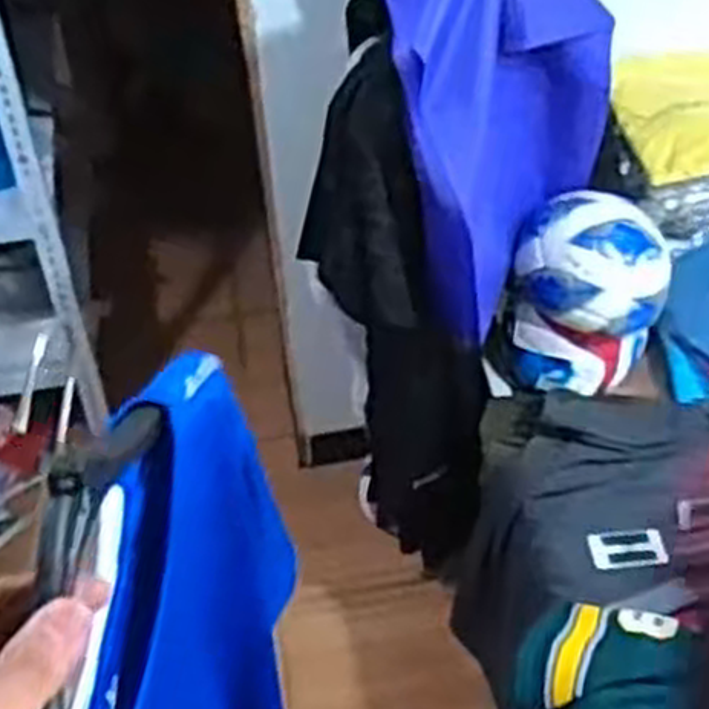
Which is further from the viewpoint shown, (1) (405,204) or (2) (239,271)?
(2) (239,271)

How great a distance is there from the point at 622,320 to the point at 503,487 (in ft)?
0.858

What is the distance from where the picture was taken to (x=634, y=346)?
1587mm

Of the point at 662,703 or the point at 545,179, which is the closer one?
the point at 662,703

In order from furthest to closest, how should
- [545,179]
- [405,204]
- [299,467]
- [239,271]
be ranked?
[239,271]
[299,467]
[545,179]
[405,204]

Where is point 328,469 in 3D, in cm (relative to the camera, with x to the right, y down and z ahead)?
(-4.7, 20.9, 216.2)

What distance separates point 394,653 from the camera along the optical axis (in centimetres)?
188.2

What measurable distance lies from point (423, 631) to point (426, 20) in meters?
1.019

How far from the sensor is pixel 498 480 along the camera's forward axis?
4.892ft

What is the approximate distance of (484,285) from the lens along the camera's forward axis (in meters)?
1.457

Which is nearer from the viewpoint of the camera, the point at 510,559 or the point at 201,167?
the point at 510,559

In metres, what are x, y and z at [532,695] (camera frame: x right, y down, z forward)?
(0.187, 0.360, 1.238)

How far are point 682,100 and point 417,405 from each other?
0.586 m

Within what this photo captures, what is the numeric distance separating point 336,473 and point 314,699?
45.5 cm

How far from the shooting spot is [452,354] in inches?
60.03

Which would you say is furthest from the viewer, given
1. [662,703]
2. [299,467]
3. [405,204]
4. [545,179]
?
[299,467]

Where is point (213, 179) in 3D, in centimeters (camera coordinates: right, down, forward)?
(-32.7, -40.8, 280.7)

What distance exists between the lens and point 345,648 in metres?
1.895

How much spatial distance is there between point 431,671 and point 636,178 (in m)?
0.821

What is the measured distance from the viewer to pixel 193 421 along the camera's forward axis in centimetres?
59.5

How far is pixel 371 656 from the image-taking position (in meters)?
1.884

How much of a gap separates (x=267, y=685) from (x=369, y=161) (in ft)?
2.282

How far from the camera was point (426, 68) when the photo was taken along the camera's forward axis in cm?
129.9
